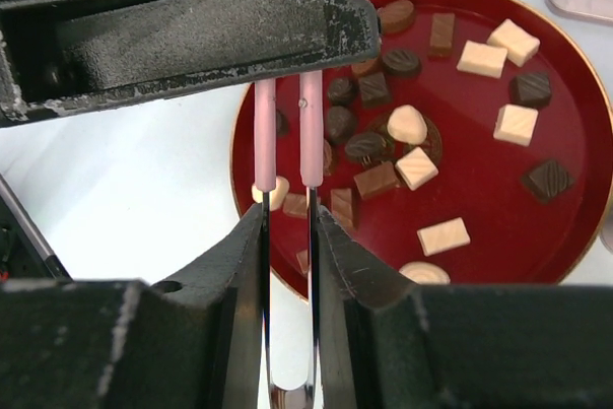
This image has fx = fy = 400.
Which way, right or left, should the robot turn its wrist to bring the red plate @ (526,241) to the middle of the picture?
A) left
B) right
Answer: B
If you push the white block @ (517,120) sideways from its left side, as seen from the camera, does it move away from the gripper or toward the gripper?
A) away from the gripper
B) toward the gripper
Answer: A
